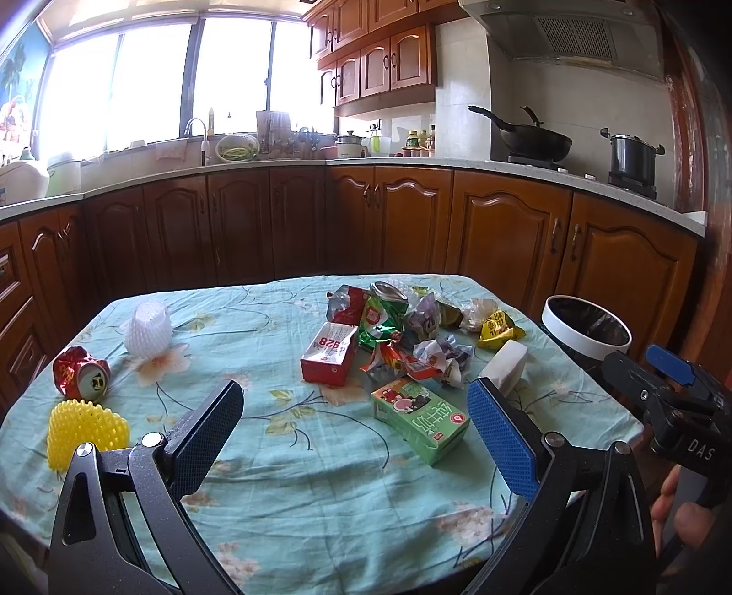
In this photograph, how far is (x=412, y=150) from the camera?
1.44 metres

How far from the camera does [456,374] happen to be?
287mm

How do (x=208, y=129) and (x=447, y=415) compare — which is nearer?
(x=447, y=415)

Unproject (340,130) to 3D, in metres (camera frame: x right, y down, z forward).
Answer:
(-0.104, -1.530, 2.206)

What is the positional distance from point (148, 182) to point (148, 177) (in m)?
0.03

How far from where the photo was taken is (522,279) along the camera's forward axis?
81.2 cm

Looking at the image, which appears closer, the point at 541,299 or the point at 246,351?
the point at 246,351

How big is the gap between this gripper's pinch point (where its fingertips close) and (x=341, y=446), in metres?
0.13

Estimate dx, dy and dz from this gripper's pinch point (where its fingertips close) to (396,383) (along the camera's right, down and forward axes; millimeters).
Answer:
(43, 45, 132)

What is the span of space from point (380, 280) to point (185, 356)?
0.41 m

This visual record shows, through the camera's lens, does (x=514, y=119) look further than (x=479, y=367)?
Yes

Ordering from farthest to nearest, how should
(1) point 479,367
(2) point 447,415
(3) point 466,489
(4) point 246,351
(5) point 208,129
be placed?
(5) point 208,129, (4) point 246,351, (1) point 479,367, (2) point 447,415, (3) point 466,489

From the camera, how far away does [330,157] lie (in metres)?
1.82

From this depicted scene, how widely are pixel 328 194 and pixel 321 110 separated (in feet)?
3.53

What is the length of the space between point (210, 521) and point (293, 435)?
0.11 m

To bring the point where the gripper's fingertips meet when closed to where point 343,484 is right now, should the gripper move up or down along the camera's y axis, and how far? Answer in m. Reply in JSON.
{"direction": "down", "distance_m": 0.110}

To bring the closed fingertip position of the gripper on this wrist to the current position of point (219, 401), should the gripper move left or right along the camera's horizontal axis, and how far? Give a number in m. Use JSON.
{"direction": "left", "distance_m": 0.047}

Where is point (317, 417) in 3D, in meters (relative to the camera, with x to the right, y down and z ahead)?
(-0.034, 0.114, 0.257)

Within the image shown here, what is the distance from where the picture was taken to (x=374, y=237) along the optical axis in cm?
138.7

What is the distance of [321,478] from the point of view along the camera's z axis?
19.3 centimetres

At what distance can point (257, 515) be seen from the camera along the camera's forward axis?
15.7cm

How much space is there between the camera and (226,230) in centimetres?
138.5

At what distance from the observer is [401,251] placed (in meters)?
1.25

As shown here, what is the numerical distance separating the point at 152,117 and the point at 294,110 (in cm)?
115.5

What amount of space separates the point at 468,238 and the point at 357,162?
0.73 meters

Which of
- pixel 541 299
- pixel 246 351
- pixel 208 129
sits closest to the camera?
pixel 246 351

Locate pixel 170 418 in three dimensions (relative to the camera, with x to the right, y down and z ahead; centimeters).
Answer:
(-18.9, 12.2, 23.1)
